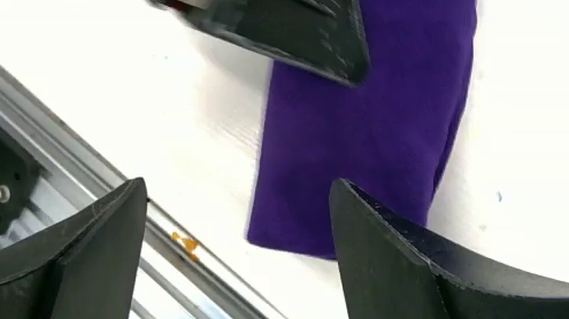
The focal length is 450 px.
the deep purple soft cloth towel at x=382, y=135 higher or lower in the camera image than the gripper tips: Higher.
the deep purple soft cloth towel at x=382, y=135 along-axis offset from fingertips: 46 millimeters.
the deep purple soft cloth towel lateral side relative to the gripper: Right.
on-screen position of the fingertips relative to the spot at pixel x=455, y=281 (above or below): Above.
